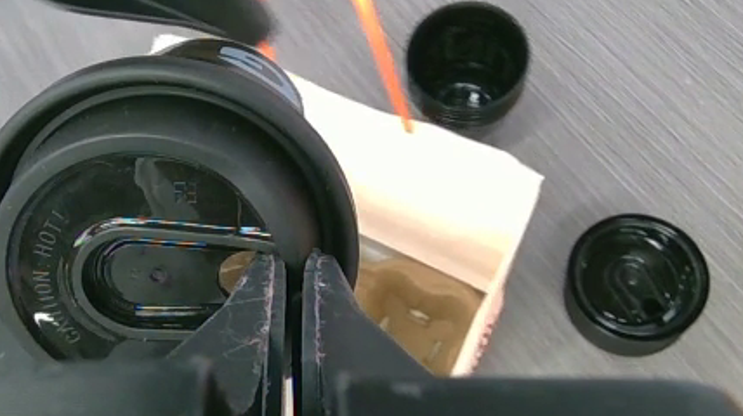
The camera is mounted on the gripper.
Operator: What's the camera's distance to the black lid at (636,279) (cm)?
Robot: 47.3 cm.
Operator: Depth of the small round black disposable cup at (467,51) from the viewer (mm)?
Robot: 543 mm.
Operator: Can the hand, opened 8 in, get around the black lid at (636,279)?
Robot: Yes.
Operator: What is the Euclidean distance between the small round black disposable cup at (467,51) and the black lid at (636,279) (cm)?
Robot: 21.4 cm.
